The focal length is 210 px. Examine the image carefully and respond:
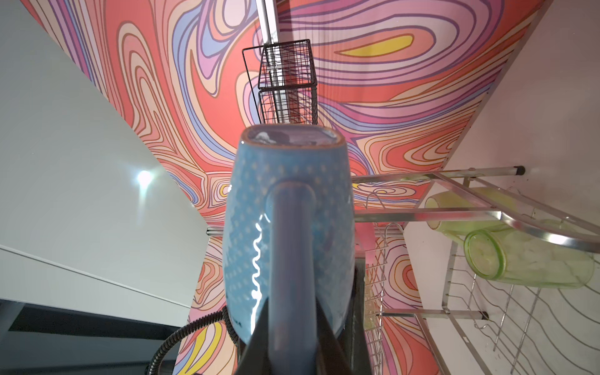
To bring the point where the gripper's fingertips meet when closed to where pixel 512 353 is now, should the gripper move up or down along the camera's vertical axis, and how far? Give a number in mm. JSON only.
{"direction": "down", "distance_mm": 250}

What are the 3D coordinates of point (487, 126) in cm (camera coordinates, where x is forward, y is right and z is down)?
(44.9, 42.9, -12.1)

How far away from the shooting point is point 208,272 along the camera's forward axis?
0.980 m

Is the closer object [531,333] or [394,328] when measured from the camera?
[531,333]

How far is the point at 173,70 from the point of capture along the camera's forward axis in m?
0.500

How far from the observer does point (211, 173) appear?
78.2 centimetres

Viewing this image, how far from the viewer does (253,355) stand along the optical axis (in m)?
0.062

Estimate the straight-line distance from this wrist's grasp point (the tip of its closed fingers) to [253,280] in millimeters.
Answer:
18

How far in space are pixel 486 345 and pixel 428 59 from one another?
1.967 ft

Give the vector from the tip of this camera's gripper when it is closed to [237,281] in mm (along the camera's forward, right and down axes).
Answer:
(7, -24, -8)

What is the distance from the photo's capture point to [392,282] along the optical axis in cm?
86.7

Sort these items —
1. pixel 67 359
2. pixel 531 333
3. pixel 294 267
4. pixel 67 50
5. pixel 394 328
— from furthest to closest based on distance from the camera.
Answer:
1. pixel 67 359
2. pixel 394 328
3. pixel 67 50
4. pixel 531 333
5. pixel 294 267

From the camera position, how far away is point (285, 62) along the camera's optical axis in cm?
43.6

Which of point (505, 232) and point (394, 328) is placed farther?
point (394, 328)

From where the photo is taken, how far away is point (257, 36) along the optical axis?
16.94 inches

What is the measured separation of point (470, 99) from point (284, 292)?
636mm

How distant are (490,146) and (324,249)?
55.3 centimetres

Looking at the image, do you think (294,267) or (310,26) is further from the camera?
(310,26)

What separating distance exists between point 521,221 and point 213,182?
81.0cm

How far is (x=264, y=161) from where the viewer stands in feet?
0.276

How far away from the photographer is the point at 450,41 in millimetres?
406

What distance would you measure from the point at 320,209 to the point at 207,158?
2.332 feet

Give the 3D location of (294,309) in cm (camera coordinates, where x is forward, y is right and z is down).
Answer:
(6.5, 0.2, 3.6)

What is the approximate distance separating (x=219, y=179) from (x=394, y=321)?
83.8cm

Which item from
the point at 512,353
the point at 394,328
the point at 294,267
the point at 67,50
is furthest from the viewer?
the point at 394,328

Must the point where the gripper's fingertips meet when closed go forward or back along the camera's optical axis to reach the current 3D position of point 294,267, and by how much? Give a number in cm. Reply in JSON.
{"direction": "back", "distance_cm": 2.6}

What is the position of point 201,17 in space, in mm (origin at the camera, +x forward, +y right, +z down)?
(412, -171, -313)
